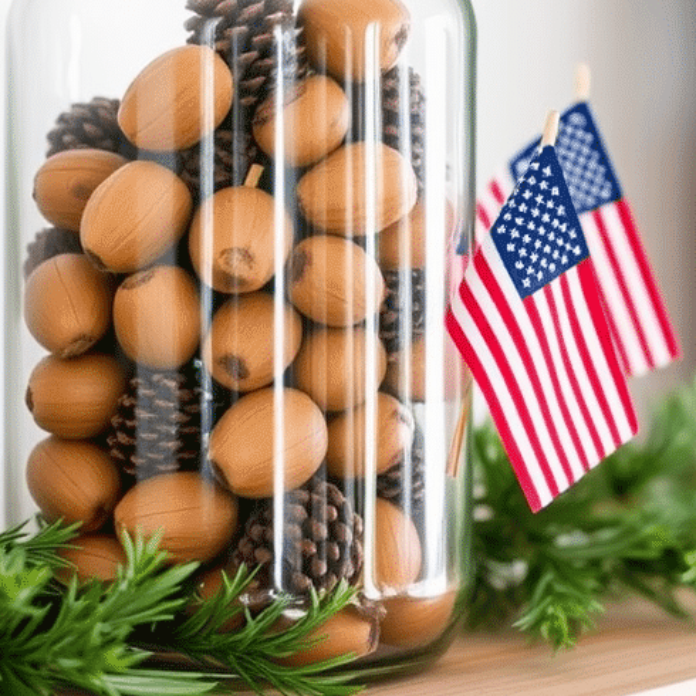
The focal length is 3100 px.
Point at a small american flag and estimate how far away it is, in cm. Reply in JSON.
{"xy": [540, 335], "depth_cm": 71.8}
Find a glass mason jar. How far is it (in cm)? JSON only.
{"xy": [249, 209], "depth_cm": 67.0}
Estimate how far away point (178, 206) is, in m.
0.671
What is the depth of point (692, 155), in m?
1.045
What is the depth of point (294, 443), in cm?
66.7
